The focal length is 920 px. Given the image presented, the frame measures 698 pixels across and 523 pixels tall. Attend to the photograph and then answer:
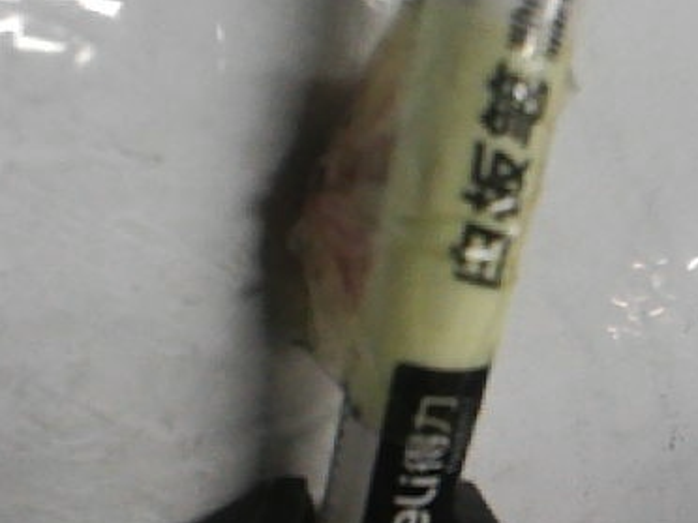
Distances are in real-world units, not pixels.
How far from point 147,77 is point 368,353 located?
0.114 feet

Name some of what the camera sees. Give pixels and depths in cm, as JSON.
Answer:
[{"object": "white marker", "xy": [479, 250], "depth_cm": 8.4}]

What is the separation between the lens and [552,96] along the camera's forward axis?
0.266 ft

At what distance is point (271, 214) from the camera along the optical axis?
10.4 centimetres

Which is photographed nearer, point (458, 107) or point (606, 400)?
point (458, 107)

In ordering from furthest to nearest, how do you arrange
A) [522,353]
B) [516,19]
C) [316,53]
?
[522,353]
[316,53]
[516,19]

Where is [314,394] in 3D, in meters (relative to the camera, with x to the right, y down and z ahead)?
(-0.004, 0.017, 0.115)

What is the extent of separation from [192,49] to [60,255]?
2.4cm

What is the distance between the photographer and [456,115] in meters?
0.08

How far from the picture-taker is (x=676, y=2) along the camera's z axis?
12.9 centimetres

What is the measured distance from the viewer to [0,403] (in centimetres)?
9.5

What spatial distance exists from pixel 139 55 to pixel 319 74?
20mm

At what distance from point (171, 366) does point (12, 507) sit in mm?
22

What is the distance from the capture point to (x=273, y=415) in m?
0.11

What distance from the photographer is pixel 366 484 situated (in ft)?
0.30

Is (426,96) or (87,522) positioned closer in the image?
(426,96)

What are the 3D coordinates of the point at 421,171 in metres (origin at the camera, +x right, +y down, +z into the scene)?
(0.007, -0.008, 0.083)

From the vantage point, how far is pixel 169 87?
0.306ft
